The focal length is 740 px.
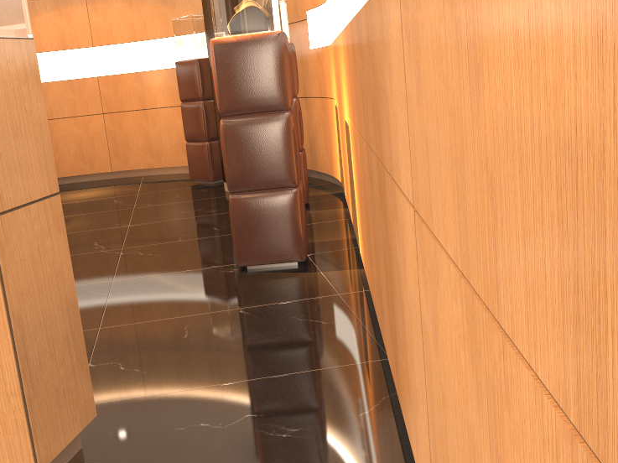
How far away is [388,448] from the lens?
2493 mm

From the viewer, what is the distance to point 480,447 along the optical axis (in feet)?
3.65

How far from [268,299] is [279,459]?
1802 millimetres

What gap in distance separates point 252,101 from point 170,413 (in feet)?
7.59

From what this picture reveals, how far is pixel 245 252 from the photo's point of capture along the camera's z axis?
190 inches

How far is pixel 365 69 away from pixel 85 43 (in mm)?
8325

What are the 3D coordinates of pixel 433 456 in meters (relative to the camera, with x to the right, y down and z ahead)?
(0.28, 0.51, 1.71)

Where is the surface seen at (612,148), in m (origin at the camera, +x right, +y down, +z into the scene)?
(0.20, -0.06, 0.51)

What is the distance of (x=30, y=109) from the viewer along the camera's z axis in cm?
235

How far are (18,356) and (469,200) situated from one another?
169 cm

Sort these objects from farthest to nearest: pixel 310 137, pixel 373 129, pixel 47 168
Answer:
pixel 310 137 > pixel 373 129 > pixel 47 168

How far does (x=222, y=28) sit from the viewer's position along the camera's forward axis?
4.56 m

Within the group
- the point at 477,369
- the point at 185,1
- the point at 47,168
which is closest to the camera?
the point at 477,369

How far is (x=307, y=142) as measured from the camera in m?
8.59

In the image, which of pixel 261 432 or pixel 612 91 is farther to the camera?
pixel 261 432

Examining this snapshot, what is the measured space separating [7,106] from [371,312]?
220 cm

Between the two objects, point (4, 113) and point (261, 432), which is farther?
point (261, 432)

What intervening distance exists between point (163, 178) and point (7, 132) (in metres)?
7.92

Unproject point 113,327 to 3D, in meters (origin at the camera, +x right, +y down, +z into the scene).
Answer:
(-1.06, 0.52, 3.98)

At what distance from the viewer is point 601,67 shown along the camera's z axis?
0.52 meters

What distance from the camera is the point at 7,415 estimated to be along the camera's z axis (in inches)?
89.4

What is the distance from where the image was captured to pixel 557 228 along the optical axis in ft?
2.12

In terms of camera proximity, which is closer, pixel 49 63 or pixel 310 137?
pixel 310 137
